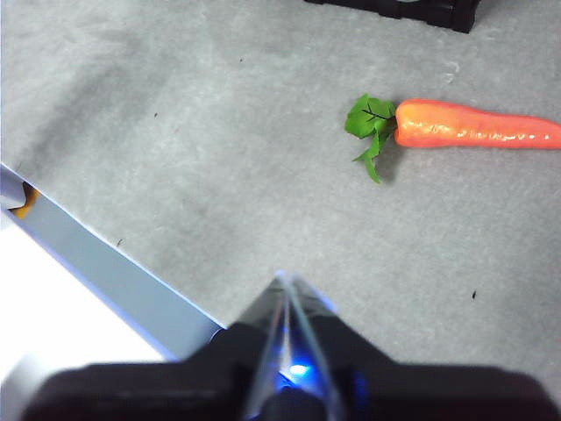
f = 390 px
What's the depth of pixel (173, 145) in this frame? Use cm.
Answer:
45.0
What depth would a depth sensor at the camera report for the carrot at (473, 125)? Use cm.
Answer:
31.5
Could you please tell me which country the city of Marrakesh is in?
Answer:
Marrakesh is in Morocco.
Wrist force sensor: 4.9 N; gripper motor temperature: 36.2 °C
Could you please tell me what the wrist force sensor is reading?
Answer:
The wrist force sensor is reading 4.9 N.
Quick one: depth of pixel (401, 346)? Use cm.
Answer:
30.6
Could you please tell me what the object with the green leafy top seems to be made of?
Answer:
Shiny, painted-looking plastic or foam
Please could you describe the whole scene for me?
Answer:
The camera looks down on a mottled grey surface with an orange carrot with green leaves lying towards the right. Part of a black object shows at the top edge, and a bright white area fills the lower left. A blurry dark gripper with a blue glow reaches in from the bottom.
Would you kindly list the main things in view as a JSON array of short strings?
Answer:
["toy carrot", "grey surface", "black object at the top edge", "dark gripper", "bright white area at the lower left"]
